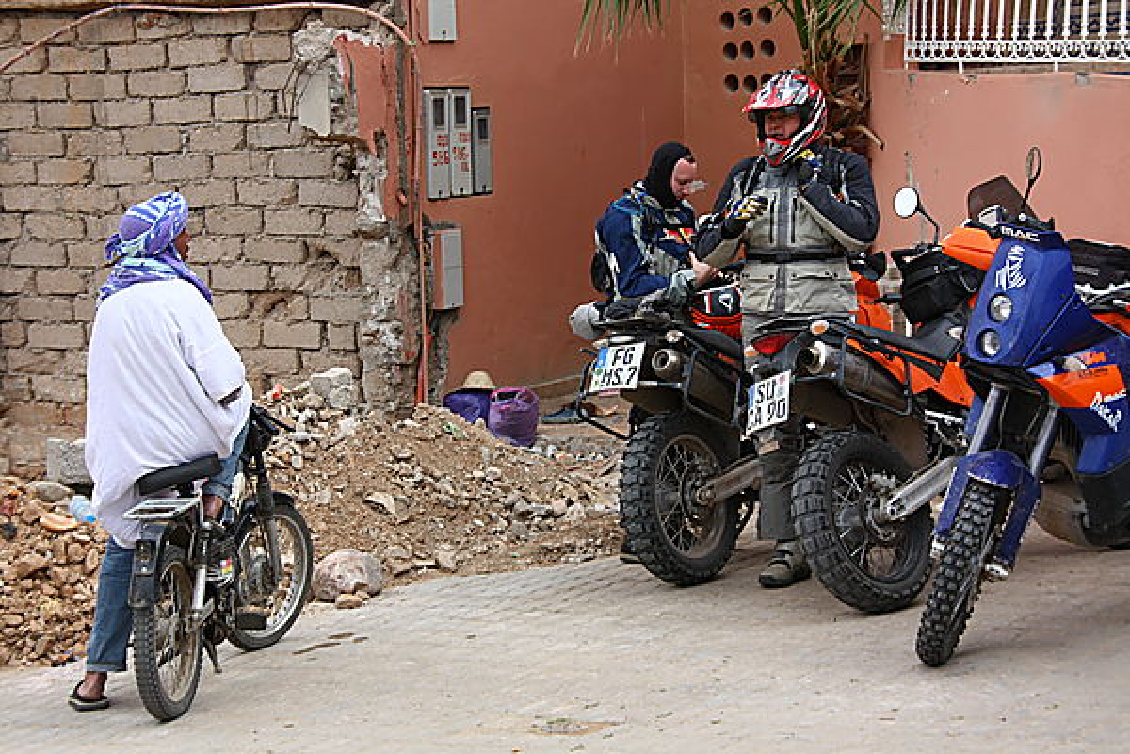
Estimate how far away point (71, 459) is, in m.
11.97
